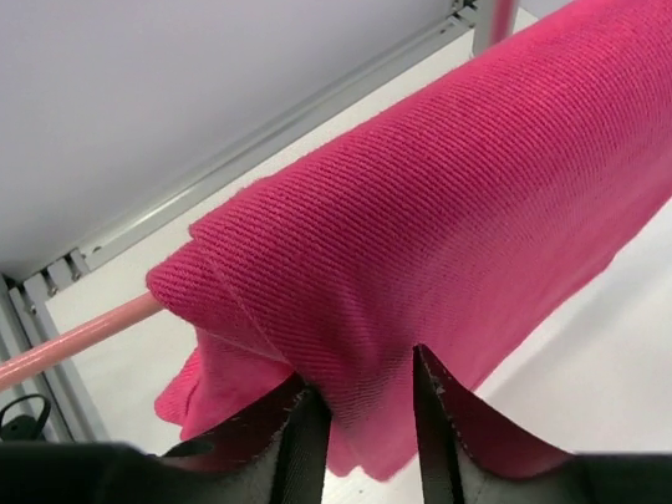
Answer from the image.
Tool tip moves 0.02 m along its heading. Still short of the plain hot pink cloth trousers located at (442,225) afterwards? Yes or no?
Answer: No.
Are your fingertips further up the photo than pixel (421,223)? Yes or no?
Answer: No.
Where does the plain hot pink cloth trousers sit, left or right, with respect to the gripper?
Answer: Right.
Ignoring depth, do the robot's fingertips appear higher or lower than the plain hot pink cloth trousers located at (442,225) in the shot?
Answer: Lower.
